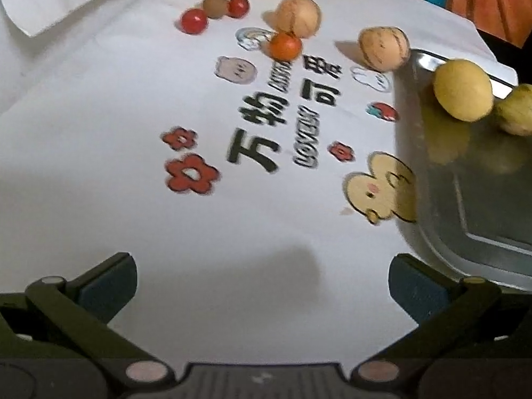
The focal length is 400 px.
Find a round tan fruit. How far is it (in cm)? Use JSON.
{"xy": [461, 85], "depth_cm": 31.5}
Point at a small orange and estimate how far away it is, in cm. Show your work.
Position in the image: (284, 47)
Opposite edges: (267, 46), (301, 46)
Size in pixels = 301 - 267 = 34 px
Physical size ≈ 3.0 cm
Depth = focal length × physical size / size in pixels = 400 × 3.0 / 34 = 35.3 cm
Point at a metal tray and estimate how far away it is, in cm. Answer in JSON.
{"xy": [506, 208], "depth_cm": 26.6}
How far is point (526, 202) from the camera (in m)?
0.28
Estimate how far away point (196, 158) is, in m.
0.23
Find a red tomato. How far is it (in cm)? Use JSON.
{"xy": [195, 21], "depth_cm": 33.5}
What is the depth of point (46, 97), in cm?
23.6
